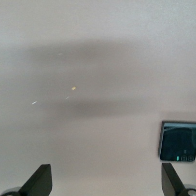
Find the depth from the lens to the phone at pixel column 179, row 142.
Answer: 0.347 m
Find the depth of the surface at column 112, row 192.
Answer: 0.414 m
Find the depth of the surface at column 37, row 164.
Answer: 0.412 m
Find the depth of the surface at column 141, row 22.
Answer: 0.296 m
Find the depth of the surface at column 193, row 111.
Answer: 0.334 m
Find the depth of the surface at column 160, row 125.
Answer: 0.351 m
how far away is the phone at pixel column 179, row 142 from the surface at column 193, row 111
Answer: 0.065 m
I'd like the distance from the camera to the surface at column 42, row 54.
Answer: 0.334 m
